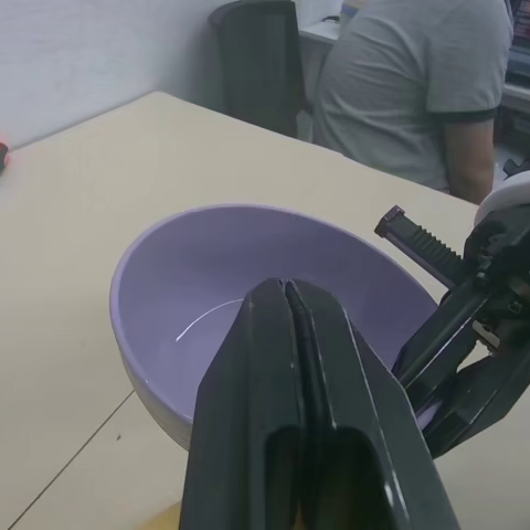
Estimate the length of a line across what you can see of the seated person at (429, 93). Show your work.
True span: about 34.8 cm
Edge pixels: (319, 79), (499, 102)
Apparent span = sqrt((499 - 319)^2 + (102 - 79)^2) = 181 px
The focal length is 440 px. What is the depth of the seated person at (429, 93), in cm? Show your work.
Depth = focal length * true span / apparent span = 440 * 34.8 / 181 = 84.6 cm
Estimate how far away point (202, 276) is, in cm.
22.1
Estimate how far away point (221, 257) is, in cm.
22.6
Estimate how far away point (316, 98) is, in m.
0.94
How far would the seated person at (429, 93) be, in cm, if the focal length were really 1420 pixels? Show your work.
Depth = focal length * true span / apparent span = 1420 * 34.8 / 181 = 273.0 cm
